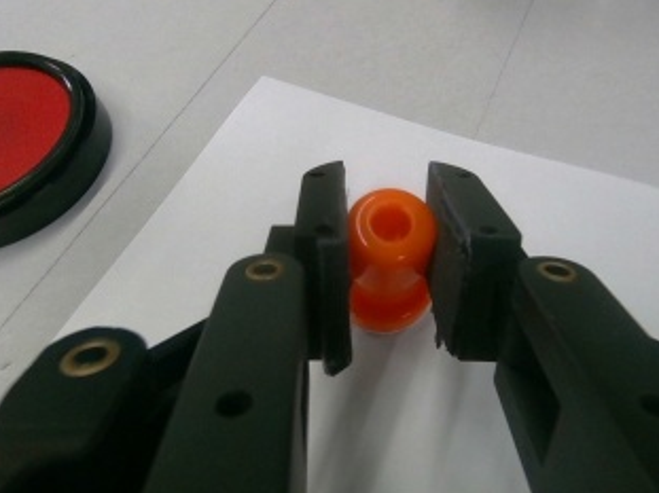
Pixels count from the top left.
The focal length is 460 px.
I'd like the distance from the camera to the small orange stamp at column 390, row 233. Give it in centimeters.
10.1 cm.
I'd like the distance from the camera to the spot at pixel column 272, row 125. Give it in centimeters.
14.8 cm.
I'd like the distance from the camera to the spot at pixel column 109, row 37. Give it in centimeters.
17.6 cm.
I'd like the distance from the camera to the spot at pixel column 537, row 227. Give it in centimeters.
12.2 cm.
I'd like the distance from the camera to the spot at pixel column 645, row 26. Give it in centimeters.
15.8 cm.
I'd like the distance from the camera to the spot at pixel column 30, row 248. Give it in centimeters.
13.2 cm.
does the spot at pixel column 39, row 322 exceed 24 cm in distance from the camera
No.
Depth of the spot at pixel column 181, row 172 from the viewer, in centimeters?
14.2 cm.
